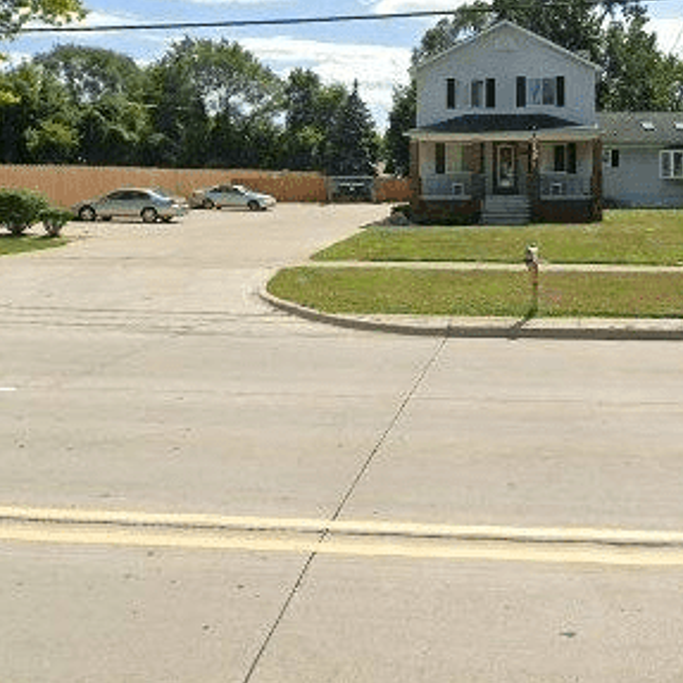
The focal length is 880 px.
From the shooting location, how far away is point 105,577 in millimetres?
4579

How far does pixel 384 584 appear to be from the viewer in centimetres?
432

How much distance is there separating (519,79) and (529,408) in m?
28.6

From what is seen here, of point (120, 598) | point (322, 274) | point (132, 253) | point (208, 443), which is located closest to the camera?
point (120, 598)

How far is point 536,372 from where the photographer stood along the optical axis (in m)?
9.16

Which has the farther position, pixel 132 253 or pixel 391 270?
pixel 132 253

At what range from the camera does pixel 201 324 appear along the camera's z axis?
42.1ft

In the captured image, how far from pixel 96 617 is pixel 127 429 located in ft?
10.6

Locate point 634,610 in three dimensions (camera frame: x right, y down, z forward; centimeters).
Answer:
(127, 115, 392)

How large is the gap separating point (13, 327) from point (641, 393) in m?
8.62

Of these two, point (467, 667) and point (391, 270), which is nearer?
point (467, 667)

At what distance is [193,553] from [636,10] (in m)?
66.6

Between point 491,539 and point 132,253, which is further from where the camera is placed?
point 132,253

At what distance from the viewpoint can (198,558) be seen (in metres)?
4.74

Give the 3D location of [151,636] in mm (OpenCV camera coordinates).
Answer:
(-718, 1134, 3961)

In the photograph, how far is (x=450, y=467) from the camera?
5968 millimetres

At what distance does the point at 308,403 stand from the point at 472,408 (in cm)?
143

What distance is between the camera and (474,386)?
27.8ft

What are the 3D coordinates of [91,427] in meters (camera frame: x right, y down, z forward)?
(-1.85, 0.59, 7.39)

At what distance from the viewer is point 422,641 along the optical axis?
12.3 ft

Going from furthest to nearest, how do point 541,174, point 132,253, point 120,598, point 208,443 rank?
point 541,174
point 132,253
point 208,443
point 120,598

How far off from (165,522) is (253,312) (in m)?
8.82

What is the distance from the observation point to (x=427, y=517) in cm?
510
